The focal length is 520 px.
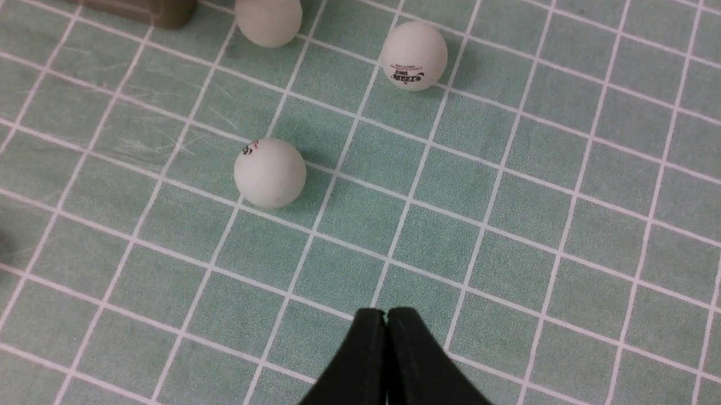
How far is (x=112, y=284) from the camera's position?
30.1cm

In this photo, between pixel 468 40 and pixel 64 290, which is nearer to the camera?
pixel 64 290

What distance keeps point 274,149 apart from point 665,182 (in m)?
0.24

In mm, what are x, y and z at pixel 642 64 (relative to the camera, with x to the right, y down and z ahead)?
(186, -91, 345)

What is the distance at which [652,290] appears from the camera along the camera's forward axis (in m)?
0.31

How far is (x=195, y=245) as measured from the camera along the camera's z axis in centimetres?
30.8

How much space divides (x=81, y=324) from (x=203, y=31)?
0.627 feet

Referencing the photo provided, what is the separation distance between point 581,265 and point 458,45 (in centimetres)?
16.0

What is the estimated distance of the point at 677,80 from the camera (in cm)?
34.3

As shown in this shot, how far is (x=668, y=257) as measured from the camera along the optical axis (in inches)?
12.40

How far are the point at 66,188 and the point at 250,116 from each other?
4.54 inches

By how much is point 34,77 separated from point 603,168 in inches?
14.06

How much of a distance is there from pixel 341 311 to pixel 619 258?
17.0cm

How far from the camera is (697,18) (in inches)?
13.99

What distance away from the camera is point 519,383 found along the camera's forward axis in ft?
0.97

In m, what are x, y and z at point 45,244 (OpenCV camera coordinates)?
(-0.181, 0.024, 0.305)

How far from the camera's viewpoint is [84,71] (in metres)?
0.33

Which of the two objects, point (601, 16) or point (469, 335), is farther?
point (601, 16)

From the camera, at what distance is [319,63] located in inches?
13.30

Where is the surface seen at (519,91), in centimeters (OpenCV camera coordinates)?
(10.3, -7.1, 33.8)
